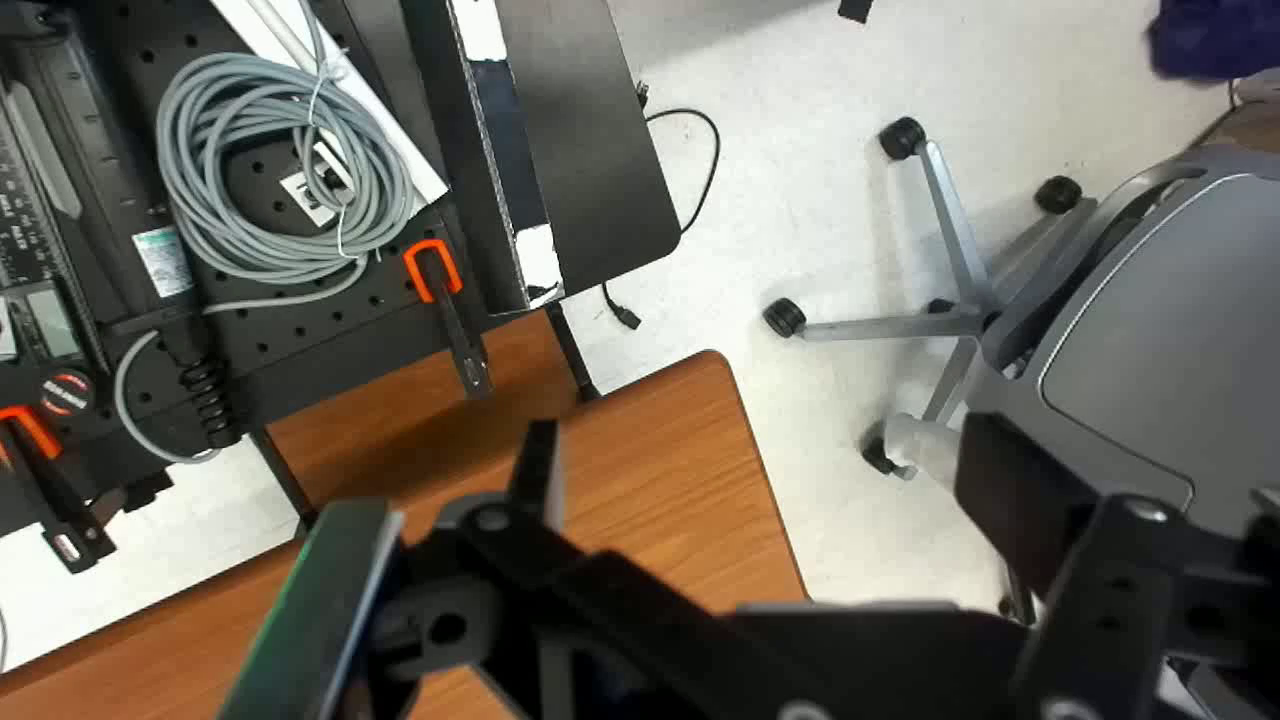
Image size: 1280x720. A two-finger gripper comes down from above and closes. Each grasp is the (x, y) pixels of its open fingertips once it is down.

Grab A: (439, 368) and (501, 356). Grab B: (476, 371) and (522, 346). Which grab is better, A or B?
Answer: A

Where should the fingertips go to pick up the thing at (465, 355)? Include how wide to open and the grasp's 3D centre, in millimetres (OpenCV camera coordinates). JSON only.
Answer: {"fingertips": [[427, 329], [477, 306]], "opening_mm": 37, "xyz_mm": [-130, -31, 506]}

